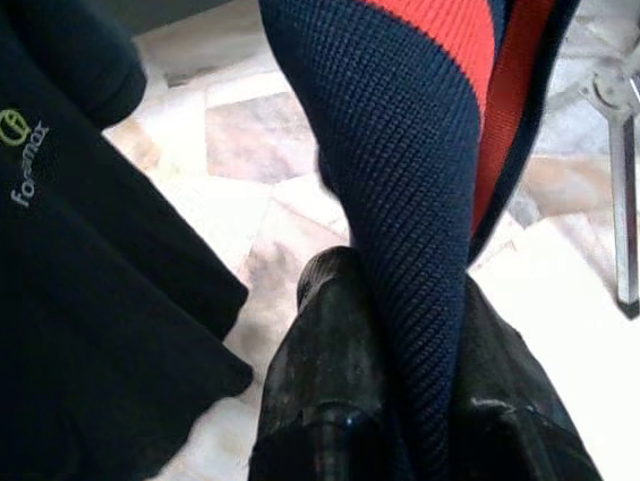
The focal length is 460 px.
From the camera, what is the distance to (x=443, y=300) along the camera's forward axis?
0.201ft

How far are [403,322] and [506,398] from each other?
0.050ft

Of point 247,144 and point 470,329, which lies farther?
point 247,144

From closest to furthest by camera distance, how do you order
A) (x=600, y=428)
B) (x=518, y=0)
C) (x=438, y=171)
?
(x=438, y=171) < (x=518, y=0) < (x=600, y=428)

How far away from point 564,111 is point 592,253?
322mm

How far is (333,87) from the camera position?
62 millimetres

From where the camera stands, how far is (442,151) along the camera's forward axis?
2.38 inches

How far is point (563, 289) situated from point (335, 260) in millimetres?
828

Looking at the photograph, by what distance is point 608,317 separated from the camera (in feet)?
2.489

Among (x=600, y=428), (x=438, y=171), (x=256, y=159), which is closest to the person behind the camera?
(x=438, y=171)

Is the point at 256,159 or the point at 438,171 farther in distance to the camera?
the point at 256,159

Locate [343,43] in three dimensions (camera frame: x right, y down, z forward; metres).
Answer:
(0.003, -0.026, 0.060)

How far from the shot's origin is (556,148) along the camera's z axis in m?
0.912

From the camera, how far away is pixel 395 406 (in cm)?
6.1

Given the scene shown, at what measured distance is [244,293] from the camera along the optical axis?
2.406 feet

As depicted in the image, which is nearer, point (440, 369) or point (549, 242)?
point (440, 369)

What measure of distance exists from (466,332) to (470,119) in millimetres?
29

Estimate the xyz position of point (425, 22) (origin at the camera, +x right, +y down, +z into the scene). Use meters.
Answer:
(0.014, -0.029, 0.060)

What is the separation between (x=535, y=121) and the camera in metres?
0.095

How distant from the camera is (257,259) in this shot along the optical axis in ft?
2.859

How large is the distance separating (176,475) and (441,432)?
2.542ft

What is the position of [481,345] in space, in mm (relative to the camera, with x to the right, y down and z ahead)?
(21, 14, 61)

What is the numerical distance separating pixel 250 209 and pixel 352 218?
87.0 cm
